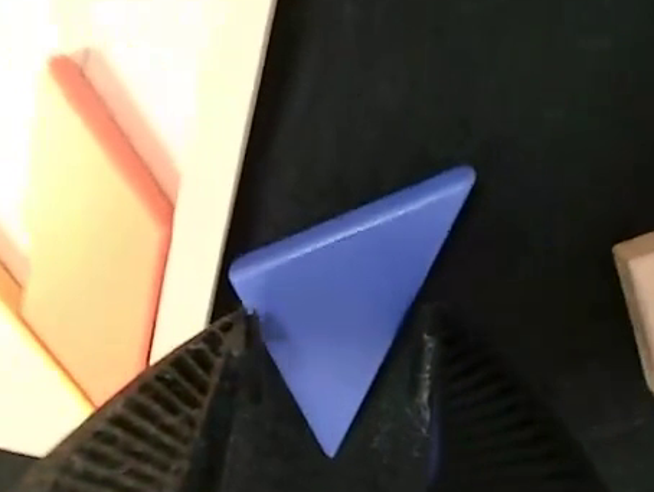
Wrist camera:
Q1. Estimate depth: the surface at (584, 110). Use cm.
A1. 12.0 cm

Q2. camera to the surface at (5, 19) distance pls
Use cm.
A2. 11.1 cm

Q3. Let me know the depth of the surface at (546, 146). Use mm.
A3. 122 mm

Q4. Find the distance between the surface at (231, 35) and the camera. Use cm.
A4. 10.7 cm

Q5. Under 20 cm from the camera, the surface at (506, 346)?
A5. yes

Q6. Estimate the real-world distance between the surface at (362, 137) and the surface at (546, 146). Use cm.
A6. 3.4 cm

